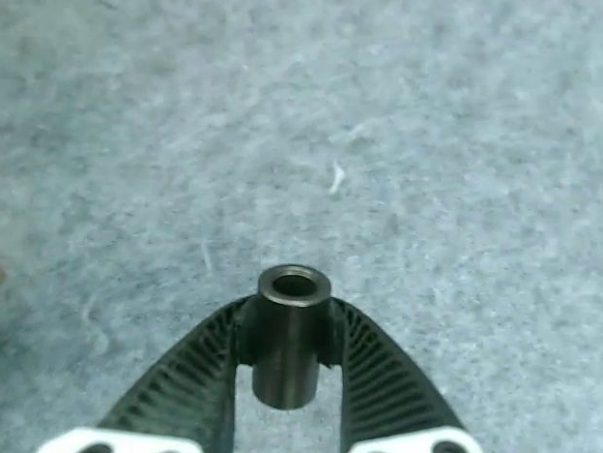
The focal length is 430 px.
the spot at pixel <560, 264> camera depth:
16 centimeters
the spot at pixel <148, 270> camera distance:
18 centimeters
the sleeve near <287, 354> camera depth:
11 centimeters
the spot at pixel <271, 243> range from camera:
17 centimeters
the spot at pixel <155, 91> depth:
18 centimeters
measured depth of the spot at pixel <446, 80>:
17 centimeters
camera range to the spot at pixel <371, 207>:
17 centimeters
